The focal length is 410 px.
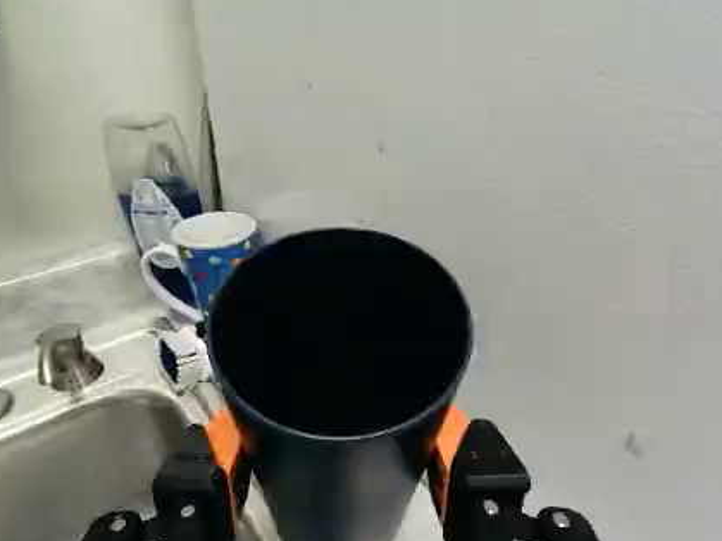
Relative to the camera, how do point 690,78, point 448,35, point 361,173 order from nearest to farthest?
point 690,78 < point 448,35 < point 361,173

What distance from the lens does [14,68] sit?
0.40 m

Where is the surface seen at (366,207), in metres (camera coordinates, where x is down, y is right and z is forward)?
(-0.045, 0.003, 0.314)

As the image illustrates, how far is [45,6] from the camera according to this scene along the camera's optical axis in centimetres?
39.9

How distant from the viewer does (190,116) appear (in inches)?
20.36

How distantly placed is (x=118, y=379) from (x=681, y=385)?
19.28 inches

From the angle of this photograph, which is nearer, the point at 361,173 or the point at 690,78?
the point at 690,78

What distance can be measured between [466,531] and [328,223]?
0.907 ft

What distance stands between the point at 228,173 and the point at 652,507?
48.1 cm

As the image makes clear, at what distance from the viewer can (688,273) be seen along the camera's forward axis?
6.66 inches

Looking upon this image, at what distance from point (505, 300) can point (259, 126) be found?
28.7cm

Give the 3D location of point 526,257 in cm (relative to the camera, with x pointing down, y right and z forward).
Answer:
(-0.6, 8.5, 22.2)

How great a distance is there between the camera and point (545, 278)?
21.6 centimetres

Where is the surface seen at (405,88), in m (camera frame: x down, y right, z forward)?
(-0.104, 0.025, 0.257)

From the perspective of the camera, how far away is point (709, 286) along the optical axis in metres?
0.16

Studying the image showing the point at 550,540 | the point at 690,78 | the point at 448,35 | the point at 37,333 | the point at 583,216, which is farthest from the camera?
the point at 37,333

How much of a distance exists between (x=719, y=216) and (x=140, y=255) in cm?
53.0

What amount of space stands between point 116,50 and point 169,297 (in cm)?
26.5

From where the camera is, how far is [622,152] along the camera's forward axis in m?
0.18

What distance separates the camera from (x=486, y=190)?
0.757 ft

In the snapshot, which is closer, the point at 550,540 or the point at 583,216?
the point at 550,540

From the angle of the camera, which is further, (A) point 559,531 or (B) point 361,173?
(B) point 361,173

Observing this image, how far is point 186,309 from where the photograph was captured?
477mm
